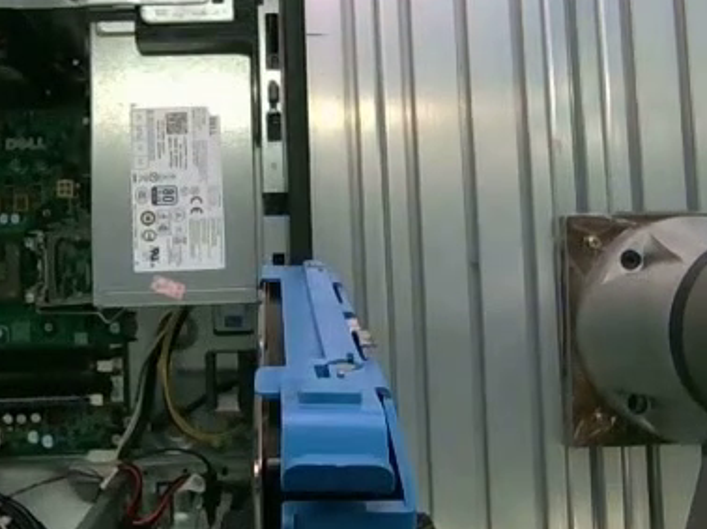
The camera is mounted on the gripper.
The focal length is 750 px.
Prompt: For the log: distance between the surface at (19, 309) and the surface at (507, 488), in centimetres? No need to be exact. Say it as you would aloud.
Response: thirty-five centimetres

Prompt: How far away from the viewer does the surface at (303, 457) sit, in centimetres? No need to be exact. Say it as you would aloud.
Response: eleven centimetres

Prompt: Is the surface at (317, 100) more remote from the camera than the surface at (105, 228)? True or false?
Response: true

